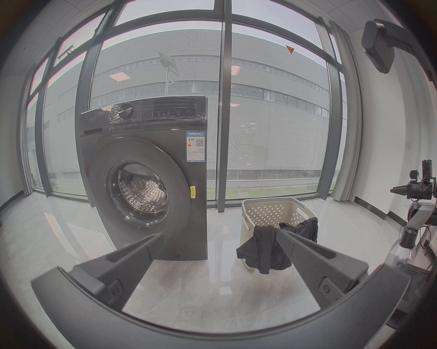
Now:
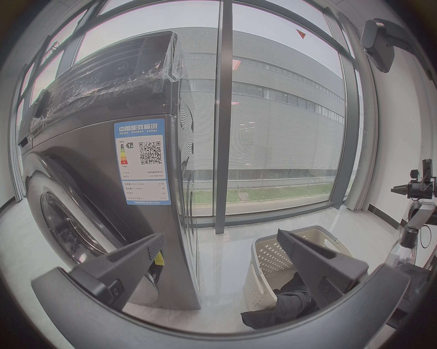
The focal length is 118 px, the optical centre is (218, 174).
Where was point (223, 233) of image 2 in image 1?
[224, 212]
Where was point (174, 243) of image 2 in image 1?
[202, 184]
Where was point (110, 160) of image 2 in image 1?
[180, 146]
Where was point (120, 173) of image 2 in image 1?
[184, 151]
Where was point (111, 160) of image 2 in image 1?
[181, 145]
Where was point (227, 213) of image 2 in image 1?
[226, 197]
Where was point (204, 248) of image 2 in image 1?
[209, 221]
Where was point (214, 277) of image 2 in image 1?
[217, 239]
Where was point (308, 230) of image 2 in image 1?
[284, 201]
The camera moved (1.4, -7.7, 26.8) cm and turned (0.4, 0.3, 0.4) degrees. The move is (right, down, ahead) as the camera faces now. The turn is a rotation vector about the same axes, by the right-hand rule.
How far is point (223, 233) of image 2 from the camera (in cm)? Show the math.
Match in image 1: (224, 212)
Lens distortion: too large to triangulate
Depth by eye: about 83.7 cm
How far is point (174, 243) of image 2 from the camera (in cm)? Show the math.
Match in image 1: (202, 184)
Lens distortion: too large to triangulate
Depth by eye: about 18.1 cm
